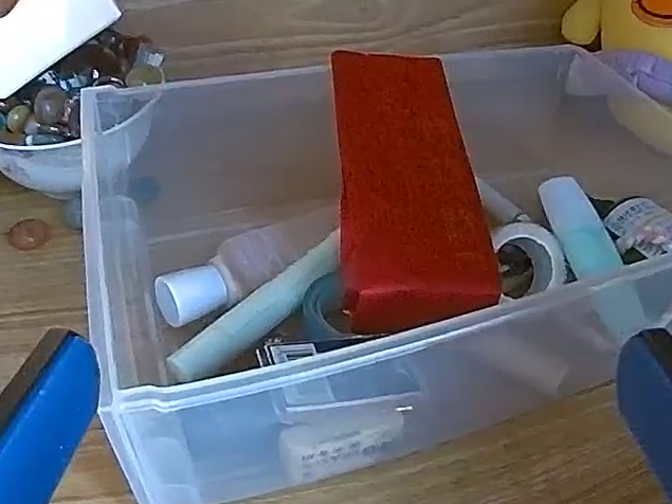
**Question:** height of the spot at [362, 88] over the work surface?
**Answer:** roughly 7.4 cm

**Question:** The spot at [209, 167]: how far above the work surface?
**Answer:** roughly 3.2 cm

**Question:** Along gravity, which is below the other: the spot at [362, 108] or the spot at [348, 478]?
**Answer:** the spot at [348, 478]

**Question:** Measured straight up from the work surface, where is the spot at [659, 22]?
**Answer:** roughly 9.1 cm

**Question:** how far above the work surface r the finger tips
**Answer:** roughly 10.6 cm

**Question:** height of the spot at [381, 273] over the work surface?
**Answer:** roughly 5.0 cm

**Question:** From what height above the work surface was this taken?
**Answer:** roughly 20.7 cm

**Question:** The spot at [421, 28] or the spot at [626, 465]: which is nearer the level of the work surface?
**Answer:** the spot at [626, 465]

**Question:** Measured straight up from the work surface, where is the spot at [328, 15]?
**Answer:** roughly 5.7 cm

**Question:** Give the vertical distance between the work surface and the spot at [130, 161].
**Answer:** roughly 4.1 cm

